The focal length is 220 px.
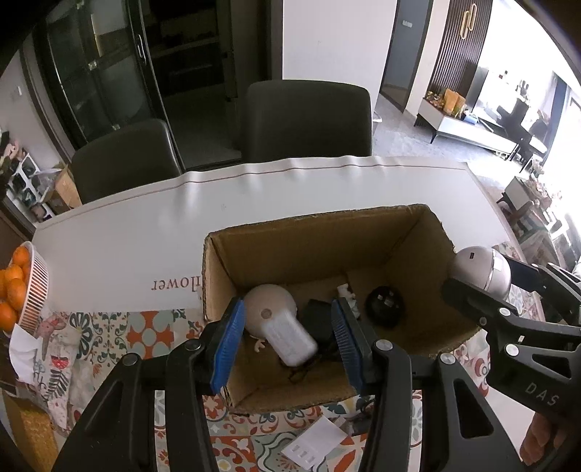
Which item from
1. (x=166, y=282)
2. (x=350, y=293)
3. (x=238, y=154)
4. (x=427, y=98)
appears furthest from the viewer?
(x=427, y=98)

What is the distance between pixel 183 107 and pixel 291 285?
2.788 meters

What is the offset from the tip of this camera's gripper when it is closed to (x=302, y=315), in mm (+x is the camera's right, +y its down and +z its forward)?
(19, 57, 160)

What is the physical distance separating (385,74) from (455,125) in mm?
1617

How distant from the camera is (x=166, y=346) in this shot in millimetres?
270

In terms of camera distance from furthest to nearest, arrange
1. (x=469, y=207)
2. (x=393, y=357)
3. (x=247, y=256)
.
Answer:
(x=469, y=207) → (x=247, y=256) → (x=393, y=357)

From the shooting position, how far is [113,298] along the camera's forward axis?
29.9 cm

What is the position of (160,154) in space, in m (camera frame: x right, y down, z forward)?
(-0.300, -0.216, 0.430)

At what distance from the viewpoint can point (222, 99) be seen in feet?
7.048

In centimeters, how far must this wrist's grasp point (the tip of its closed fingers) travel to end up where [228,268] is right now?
12.4

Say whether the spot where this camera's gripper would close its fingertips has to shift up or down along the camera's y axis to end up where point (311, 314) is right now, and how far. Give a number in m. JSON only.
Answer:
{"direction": "down", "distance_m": 0.049}

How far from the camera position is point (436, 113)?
5.352 ft

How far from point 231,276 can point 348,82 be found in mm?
1302

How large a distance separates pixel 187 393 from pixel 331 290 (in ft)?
0.899

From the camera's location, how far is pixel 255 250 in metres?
0.214

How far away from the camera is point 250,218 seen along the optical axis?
1.265 ft

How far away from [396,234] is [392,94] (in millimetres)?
3496

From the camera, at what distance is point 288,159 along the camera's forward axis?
46.1 centimetres

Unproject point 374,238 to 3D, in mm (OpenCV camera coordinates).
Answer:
(98, -9, 240)

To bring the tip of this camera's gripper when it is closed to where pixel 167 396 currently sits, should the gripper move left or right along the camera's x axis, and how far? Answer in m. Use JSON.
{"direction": "left", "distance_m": 0.036}

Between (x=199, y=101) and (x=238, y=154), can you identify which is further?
(x=199, y=101)

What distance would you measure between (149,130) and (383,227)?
0.519 m

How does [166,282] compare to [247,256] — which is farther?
[166,282]

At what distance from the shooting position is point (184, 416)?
43 mm

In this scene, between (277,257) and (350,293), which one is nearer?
(277,257)

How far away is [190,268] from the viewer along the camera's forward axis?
0.335 metres

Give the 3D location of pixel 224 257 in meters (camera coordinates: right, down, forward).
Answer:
(-0.063, 0.011, 0.214)
